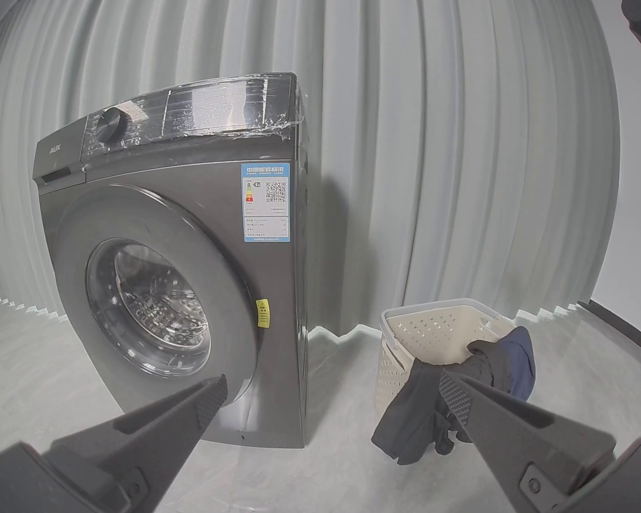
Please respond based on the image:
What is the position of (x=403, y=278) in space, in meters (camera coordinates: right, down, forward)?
(0.355, 0.094, 0.936)

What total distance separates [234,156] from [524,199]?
4.440 feet

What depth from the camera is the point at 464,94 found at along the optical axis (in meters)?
0.761

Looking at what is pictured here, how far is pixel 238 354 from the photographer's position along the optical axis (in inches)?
13.64

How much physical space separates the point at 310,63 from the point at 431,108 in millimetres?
510

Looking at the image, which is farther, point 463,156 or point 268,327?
point 463,156

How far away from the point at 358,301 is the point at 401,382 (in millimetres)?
553

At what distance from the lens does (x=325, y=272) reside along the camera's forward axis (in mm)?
970

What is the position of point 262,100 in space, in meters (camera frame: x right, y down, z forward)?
(-0.077, -0.206, 0.263)

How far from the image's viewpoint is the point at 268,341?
384 mm

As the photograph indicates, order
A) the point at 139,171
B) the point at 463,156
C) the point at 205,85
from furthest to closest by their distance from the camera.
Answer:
the point at 463,156
the point at 139,171
the point at 205,85

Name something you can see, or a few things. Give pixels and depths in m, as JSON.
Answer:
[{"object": "round door", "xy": [149, 309], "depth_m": 0.467}]

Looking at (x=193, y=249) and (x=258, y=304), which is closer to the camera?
(x=193, y=249)

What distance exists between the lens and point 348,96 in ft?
2.363

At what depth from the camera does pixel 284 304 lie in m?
0.361

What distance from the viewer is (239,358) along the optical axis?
34.7 centimetres

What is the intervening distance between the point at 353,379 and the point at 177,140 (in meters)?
0.886

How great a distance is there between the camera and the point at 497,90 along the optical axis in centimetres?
69.3
